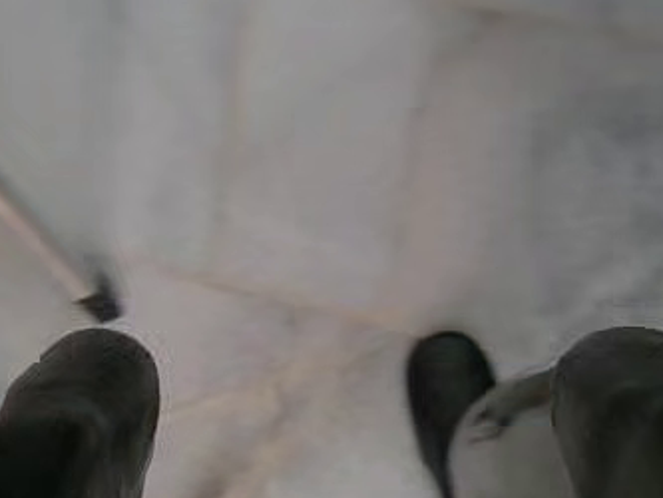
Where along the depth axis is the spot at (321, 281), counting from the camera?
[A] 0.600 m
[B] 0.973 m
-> [A]
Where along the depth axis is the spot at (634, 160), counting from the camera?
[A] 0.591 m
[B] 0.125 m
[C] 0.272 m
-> [A]
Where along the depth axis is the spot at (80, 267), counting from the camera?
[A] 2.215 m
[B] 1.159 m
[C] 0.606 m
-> [C]
